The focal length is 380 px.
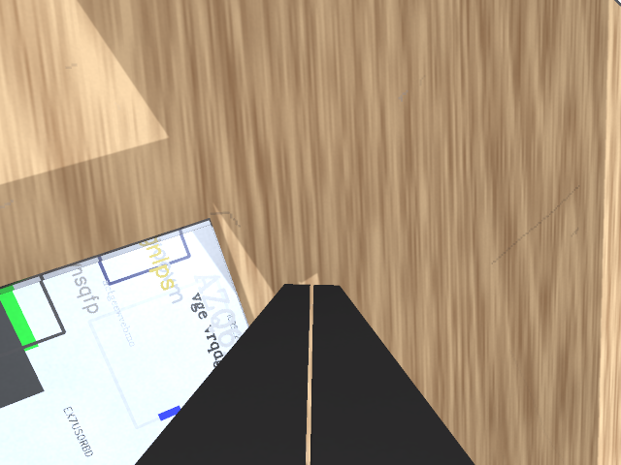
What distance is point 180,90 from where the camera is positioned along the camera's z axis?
0.305 feet

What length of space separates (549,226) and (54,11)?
150 mm

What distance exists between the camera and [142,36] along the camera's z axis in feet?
0.294

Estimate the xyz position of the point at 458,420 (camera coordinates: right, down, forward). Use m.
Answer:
(0.049, 0.062, 0.124)

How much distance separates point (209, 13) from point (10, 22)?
0.043 m

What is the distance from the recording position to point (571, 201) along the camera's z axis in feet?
0.413

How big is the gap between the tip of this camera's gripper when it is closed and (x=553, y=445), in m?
0.109

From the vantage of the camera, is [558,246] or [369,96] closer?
[369,96]

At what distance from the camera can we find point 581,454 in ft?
0.456

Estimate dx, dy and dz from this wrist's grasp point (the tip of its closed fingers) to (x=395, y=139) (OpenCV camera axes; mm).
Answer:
(24, -46, 8)

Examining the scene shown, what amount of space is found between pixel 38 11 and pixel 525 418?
0.183m

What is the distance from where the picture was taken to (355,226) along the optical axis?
108 mm

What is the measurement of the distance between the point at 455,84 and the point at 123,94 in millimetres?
90

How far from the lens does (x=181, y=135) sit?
0.308ft

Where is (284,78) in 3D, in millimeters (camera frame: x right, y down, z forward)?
(-7, -40, 99)

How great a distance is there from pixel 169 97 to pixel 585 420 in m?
0.175

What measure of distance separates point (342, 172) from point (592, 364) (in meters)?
0.117

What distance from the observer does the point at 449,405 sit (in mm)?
122

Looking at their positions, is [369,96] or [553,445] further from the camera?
[553,445]

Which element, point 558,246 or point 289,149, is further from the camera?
point 558,246

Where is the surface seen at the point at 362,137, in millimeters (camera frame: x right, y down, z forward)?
(15, -27, 106)

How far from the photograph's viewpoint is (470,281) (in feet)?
0.391

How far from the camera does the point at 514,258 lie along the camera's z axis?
0.123 m

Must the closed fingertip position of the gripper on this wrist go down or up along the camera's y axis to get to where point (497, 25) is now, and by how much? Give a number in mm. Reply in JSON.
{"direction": "up", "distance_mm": 81}
